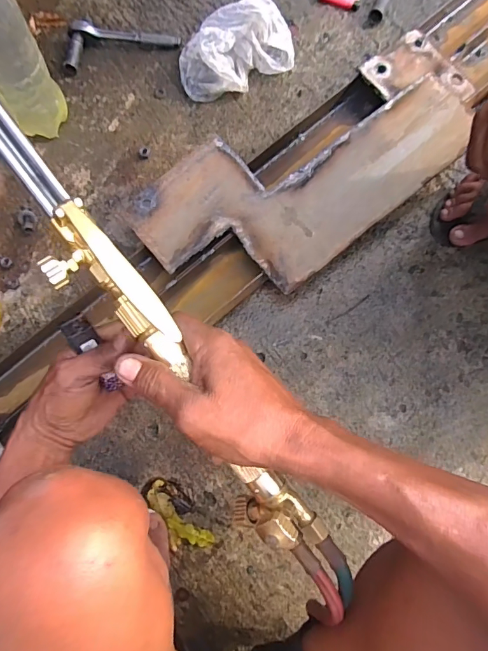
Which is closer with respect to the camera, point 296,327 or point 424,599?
point 424,599

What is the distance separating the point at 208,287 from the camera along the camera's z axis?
0.654 m

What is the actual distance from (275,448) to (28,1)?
0.932 m

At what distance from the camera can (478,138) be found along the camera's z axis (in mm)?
485

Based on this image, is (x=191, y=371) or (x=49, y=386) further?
(x=49, y=386)

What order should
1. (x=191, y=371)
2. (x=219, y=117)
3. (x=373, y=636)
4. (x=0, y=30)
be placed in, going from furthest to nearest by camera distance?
(x=219, y=117), (x=0, y=30), (x=373, y=636), (x=191, y=371)

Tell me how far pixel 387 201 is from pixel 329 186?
0.280 feet

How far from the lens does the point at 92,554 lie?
225 mm

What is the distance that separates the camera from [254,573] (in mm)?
572

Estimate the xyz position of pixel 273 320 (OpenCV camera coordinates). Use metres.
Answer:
(0.045, -0.005, 0.644)

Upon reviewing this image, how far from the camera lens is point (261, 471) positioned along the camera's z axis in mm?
301

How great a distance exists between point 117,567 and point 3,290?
22.25 inches

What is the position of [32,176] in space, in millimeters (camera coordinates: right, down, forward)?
(-143, -99, 292)

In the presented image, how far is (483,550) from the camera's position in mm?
228

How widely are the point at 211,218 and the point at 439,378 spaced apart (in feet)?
1.320

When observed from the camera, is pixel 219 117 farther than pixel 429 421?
Yes

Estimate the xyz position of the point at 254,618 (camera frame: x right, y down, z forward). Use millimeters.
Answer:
(15, 408, 563)

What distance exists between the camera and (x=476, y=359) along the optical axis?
613mm

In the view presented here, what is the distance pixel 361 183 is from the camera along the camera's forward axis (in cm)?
62.5

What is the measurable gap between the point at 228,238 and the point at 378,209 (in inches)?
8.53

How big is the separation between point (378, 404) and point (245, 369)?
391 millimetres

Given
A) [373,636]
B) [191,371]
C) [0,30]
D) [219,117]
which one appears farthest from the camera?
[219,117]

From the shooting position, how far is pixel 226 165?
25.51 inches
